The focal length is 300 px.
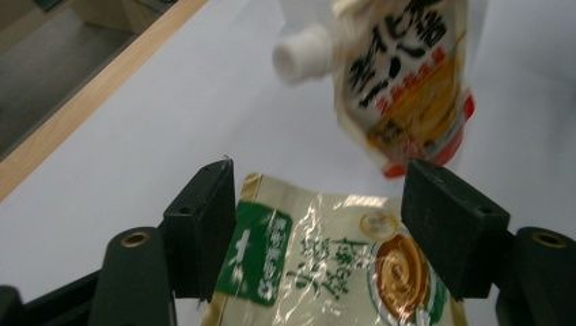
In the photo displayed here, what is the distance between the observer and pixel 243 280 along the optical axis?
0.692ft

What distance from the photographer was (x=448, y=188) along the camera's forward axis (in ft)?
0.265

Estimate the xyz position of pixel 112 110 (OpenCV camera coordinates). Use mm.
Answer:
(-220, -66, 366)

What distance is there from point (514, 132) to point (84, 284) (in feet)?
1.080

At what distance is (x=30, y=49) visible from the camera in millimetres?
1676

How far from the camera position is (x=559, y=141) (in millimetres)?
257

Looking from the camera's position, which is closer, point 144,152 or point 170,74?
point 144,152

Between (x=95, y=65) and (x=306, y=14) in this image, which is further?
(x=95, y=65)

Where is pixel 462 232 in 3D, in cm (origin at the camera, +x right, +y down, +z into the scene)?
(4.3, 1.7, 7.3)

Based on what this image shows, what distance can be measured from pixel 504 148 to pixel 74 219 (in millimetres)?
411

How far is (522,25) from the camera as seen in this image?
34.1cm

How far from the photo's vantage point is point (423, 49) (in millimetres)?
142

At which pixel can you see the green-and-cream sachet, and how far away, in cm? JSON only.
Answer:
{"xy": [326, 262], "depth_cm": 22.6}

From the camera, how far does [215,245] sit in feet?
0.266

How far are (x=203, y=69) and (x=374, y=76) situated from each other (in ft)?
0.957

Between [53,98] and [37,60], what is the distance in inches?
15.90

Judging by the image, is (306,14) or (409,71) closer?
(409,71)

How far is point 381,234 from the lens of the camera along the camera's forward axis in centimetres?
22.4
